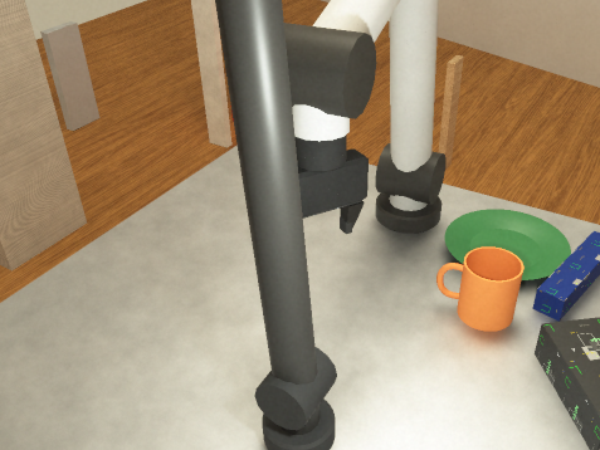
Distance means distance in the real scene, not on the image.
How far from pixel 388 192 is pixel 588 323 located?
0.42 meters

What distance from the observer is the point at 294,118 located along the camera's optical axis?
73.1 centimetres

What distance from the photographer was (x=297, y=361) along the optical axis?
2.270ft

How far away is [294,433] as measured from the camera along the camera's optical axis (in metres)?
0.76

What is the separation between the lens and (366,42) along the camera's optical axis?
2.285ft

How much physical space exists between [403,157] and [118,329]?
1.788 feet

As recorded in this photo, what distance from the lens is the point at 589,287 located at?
3.336 feet

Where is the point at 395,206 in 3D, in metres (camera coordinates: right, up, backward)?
(0.175, 0.033, -1.167)

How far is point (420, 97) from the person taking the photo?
39.82 inches

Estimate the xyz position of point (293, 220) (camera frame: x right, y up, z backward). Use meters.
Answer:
(-0.006, 0.004, -0.602)

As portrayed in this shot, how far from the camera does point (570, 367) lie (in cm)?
79.9

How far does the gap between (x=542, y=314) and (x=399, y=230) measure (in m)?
0.30

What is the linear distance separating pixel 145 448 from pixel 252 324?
25.1cm

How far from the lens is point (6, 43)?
2.36m

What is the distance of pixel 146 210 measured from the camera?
1.26 meters

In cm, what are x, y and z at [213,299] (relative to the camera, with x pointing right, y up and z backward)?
(-14.0, -12.1, -102.5)
